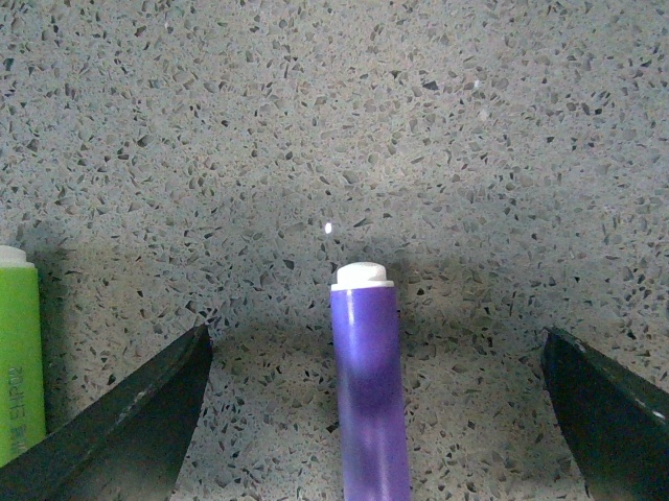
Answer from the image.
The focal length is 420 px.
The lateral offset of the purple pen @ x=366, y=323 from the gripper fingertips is 0.2 centimetres left.
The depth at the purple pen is 9.3 centimetres.
